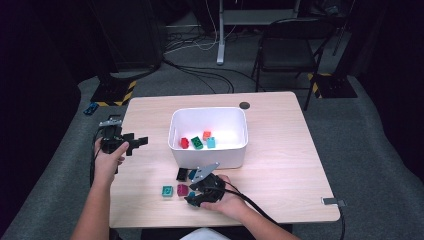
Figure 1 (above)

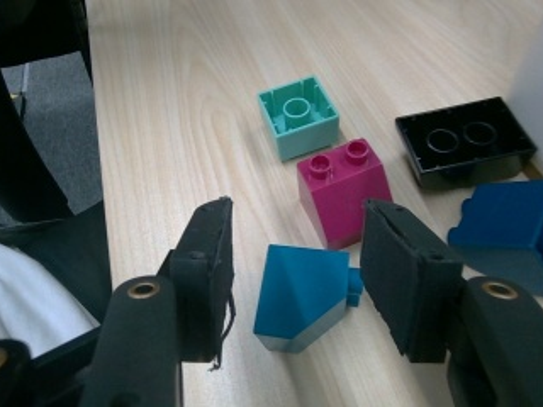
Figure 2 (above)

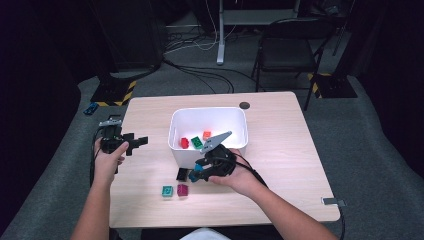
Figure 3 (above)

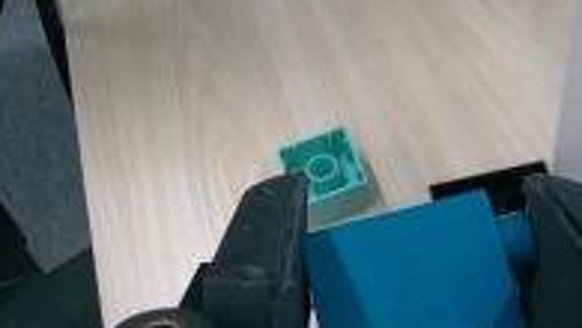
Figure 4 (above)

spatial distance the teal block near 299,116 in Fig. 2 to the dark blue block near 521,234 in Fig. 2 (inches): 4.0
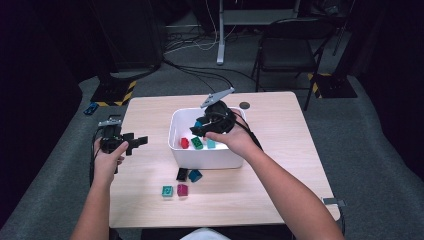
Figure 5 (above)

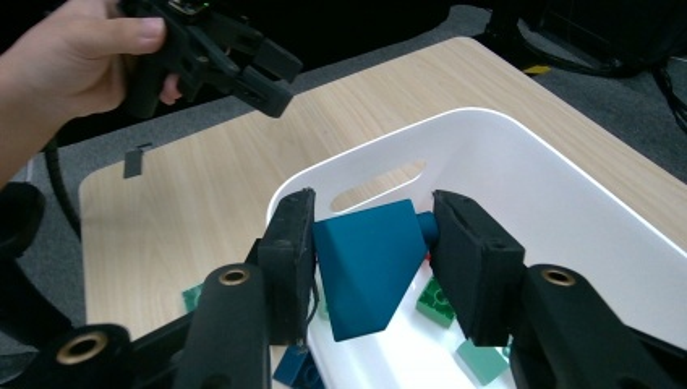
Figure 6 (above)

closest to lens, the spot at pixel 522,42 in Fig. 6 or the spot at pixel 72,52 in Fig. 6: spot at pixel 72,52 in Fig. 6
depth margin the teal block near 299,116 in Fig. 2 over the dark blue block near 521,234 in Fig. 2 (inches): 1.9
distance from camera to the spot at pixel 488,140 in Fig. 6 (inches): 10.1
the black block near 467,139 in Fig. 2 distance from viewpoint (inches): 6.2
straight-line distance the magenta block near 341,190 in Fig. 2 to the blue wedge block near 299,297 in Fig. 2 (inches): 1.9
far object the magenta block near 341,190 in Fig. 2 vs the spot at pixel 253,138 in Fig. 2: spot at pixel 253,138 in Fig. 2
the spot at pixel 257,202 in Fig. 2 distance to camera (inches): 7.1
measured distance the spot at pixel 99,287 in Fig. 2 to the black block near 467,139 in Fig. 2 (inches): 8.8
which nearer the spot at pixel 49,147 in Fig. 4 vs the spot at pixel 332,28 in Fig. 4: spot at pixel 332,28 in Fig. 4
